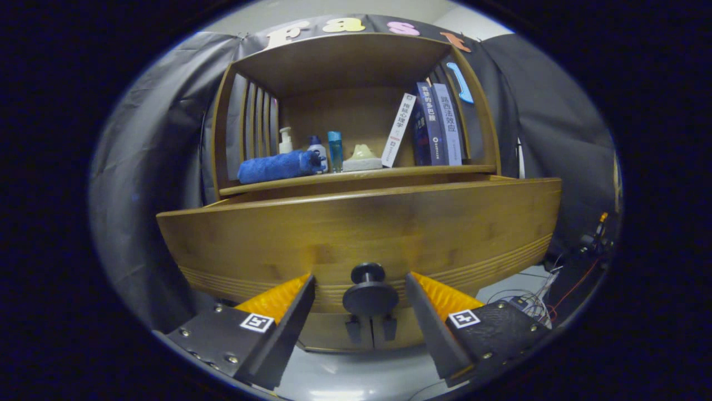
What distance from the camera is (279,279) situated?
14.0 cm

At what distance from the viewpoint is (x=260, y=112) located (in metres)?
0.418

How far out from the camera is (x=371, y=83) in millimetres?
511

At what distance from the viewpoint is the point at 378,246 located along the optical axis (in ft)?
0.435

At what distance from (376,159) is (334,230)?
22.8 centimetres

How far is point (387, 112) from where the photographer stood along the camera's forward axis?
574 millimetres

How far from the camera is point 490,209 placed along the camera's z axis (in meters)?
0.128

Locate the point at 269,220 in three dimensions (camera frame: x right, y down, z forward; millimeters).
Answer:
(-68, 11, 125)

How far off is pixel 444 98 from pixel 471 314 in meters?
0.483

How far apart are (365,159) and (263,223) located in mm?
233

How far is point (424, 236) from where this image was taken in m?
0.132

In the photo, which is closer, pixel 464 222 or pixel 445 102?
pixel 464 222

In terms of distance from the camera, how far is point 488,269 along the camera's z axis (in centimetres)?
14.3

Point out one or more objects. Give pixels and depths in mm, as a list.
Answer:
- pale soap dish (362, 157): 313 mm
- countertop (445, 168): 276 mm
- rolled blue towel (278, 166): 320 mm

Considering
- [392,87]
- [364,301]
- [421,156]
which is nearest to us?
[364,301]

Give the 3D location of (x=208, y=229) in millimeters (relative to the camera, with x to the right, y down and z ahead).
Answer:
(-143, 24, 127)

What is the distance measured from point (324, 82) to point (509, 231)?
67.2 cm

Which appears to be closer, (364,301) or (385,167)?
(364,301)
